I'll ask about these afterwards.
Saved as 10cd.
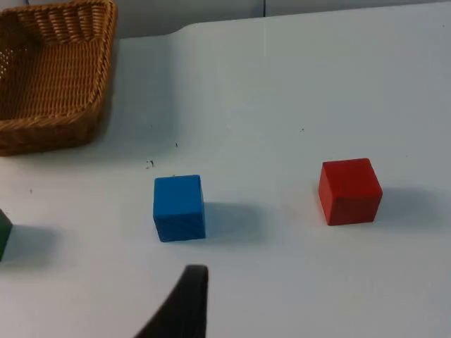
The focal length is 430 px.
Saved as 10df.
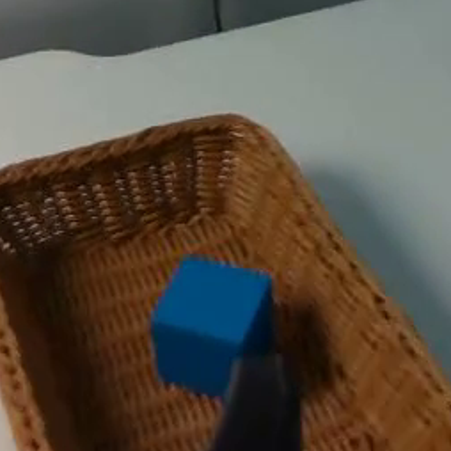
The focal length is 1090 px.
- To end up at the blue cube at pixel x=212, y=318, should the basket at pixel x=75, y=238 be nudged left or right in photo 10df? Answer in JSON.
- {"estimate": "right"}
